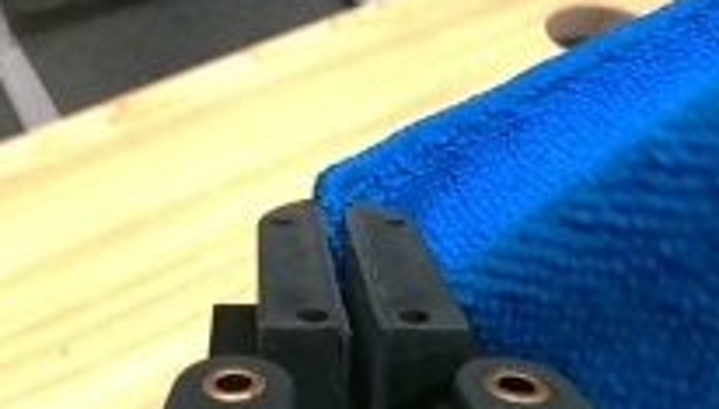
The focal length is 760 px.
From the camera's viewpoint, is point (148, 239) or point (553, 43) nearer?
point (148, 239)

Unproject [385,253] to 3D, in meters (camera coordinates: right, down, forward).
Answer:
(0.003, 0.006, 0.096)

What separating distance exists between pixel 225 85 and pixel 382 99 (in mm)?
69

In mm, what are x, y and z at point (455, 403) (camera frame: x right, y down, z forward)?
(9, 19, 73)

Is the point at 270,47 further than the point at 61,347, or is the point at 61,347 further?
the point at 270,47

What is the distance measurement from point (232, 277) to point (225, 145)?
0.231ft

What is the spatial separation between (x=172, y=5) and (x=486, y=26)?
1343mm

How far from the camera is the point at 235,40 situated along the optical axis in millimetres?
1500

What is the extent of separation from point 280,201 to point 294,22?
52.29 inches

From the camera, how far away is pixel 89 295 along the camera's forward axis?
24.3 centimetres

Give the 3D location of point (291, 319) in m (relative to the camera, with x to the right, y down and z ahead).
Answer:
(-0.007, 0.012, 0.080)

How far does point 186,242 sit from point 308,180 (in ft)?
0.178

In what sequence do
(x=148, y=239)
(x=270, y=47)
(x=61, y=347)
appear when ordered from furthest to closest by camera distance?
(x=270, y=47) → (x=148, y=239) → (x=61, y=347)

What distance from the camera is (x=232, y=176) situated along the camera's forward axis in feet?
0.951

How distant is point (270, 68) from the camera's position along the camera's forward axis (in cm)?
34.2

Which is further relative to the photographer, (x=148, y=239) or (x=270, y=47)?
(x=270, y=47)

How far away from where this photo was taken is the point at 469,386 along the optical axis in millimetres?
73

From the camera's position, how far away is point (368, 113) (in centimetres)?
32.1

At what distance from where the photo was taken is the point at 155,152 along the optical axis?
298mm

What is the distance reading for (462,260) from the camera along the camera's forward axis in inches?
4.79

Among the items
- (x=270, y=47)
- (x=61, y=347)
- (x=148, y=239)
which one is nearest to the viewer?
(x=61, y=347)

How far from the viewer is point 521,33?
371 millimetres

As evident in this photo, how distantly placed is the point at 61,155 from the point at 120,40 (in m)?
1.283
